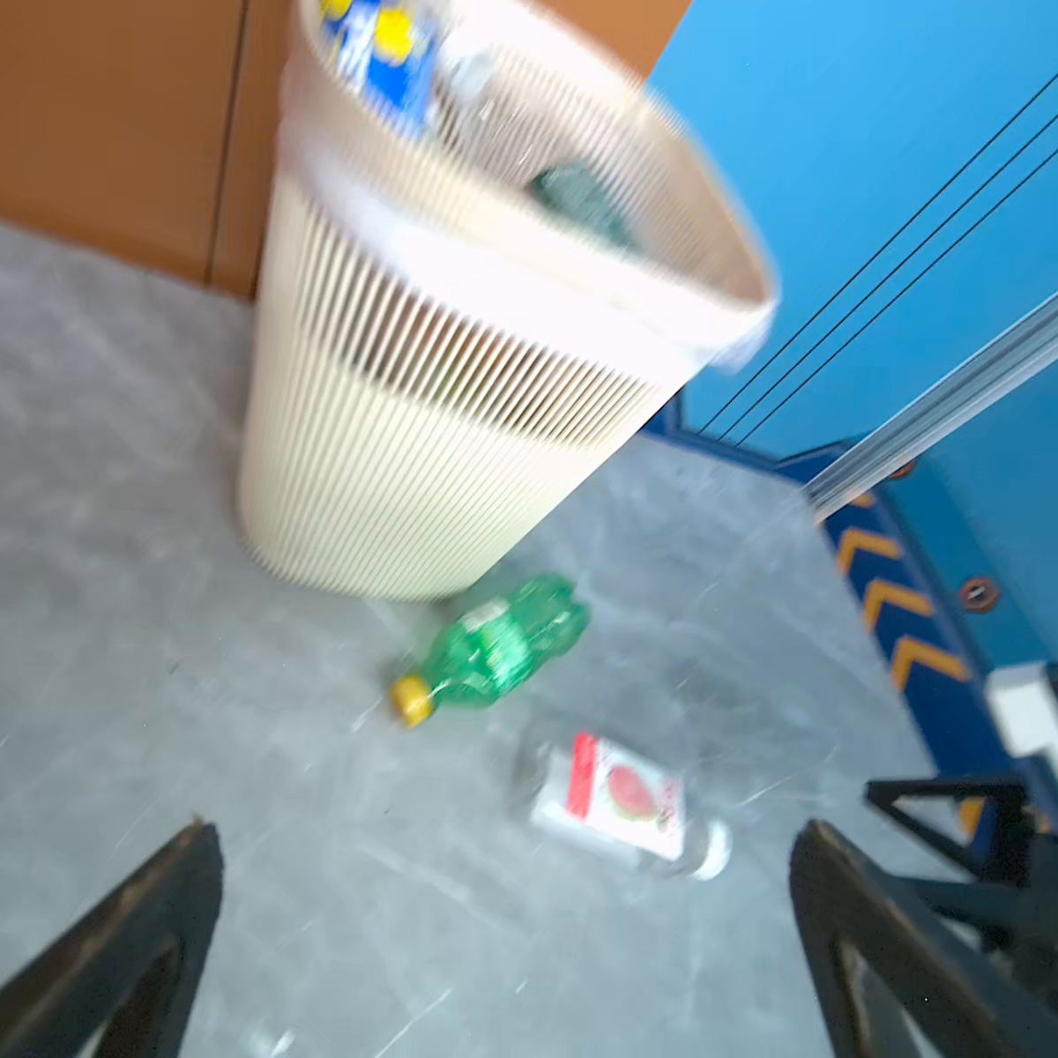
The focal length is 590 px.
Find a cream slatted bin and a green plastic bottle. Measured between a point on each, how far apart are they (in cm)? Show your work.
Cream slatted bin: at (468, 346), depth: about 24.3 cm
Green plastic bottle: at (526, 626), depth: about 42.3 cm
Gap across the image: about 14.0 cm
Depth gap = 42.3 - 24.3 = 18.0 cm
Total distance = sqrt(gap across the image^2 + depth gap^2) = sqrt(14.0^2 + 18.0^2) = 22.8 cm
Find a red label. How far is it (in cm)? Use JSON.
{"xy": [585, 747], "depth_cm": 41.1}
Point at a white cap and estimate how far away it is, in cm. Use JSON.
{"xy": [715, 861], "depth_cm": 42.2}
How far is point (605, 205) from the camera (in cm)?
33.5
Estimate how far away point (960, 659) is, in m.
0.74
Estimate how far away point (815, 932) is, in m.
0.09
